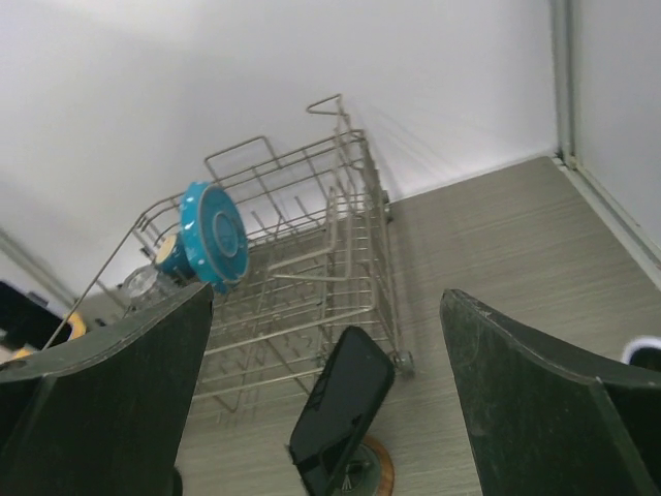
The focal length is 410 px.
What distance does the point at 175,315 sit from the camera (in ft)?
0.377

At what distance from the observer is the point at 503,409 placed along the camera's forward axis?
3.72 inches

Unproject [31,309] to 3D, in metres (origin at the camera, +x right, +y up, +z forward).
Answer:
(-0.485, -0.100, 0.645)

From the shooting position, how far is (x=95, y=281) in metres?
0.923

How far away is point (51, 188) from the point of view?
0.844 metres

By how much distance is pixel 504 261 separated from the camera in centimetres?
57.4

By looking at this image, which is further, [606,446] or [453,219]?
[453,219]

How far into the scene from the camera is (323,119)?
0.729m

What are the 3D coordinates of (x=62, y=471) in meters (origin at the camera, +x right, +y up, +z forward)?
(-0.048, -0.040, 0.071)

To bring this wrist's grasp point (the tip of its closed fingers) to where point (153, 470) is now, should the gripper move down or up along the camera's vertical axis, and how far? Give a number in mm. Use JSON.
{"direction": "down", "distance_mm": 39}

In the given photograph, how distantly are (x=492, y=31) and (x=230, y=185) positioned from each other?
534 millimetres

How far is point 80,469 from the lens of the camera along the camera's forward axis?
2.93 inches

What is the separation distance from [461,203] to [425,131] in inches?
5.81

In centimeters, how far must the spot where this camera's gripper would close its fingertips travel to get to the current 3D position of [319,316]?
48.3

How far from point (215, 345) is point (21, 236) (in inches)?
24.34

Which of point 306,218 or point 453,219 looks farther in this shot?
point 306,218

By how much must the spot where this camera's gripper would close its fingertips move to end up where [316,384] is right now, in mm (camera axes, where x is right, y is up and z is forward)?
(-12, -116, 246)

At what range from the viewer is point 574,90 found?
652mm

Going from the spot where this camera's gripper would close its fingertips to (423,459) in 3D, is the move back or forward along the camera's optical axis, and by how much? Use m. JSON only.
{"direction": "forward", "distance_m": 0.269}

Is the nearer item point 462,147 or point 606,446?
point 606,446

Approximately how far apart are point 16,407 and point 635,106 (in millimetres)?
646

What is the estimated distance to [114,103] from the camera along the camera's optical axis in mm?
724

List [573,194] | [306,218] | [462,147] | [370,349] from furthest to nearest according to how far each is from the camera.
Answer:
[306,218] > [462,147] > [573,194] > [370,349]

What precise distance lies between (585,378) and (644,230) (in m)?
0.617

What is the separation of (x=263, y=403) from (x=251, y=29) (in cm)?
57.0

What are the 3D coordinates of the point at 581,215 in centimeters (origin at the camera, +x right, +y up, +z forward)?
(36.5, 4.7, 58.5)

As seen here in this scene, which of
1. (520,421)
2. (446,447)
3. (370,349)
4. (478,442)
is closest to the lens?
(520,421)
